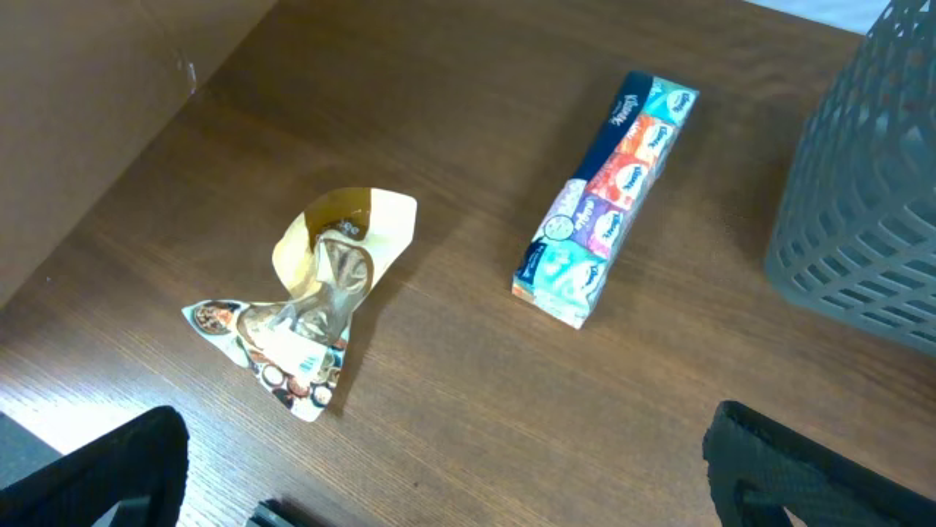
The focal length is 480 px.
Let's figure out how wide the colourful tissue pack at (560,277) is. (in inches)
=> ~2.6 in.
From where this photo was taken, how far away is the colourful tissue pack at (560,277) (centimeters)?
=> ~39.8 cm.
